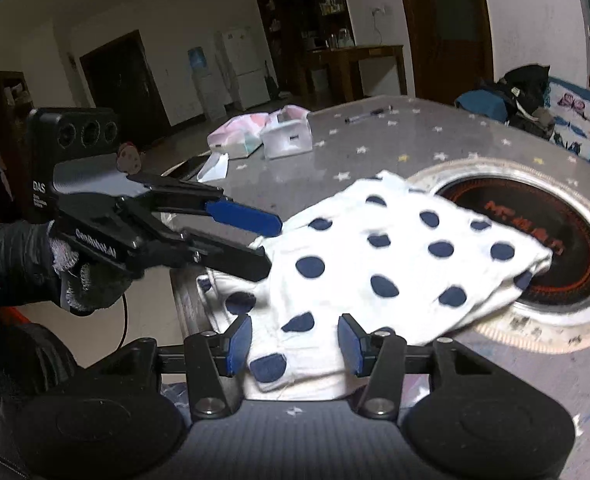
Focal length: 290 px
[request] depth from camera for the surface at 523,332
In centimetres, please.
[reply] 16.4 cm
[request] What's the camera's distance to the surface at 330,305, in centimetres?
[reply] 17.9 cm
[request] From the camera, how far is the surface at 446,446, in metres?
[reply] 0.038 m
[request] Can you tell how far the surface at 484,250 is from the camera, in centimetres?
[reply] 19.7 cm
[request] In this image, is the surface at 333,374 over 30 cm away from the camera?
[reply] No
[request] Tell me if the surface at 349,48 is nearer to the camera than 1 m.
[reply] No
